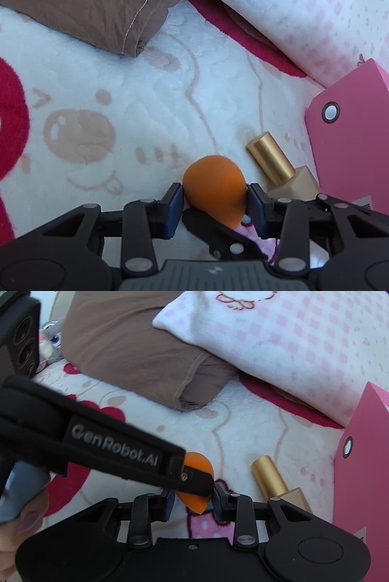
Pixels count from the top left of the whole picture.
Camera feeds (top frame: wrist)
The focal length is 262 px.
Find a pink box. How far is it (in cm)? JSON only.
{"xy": [372, 151], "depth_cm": 21.7}
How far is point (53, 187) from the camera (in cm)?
12.5
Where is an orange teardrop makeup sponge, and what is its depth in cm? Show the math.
Position in the image: (215, 185)
Opposite edges: (204, 212), (232, 162)
Apparent span = √((232 - 204)² + (212 - 162)²) = 57 px
True span ≈ 3.3 cm
Distance from the camera = focal length · true span / apparent span = 262 · 3.3 / 57 = 15.2 cm
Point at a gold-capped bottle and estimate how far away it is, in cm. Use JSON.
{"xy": [269, 161], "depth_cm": 21.5}
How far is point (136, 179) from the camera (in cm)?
15.7
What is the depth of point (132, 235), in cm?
7.4
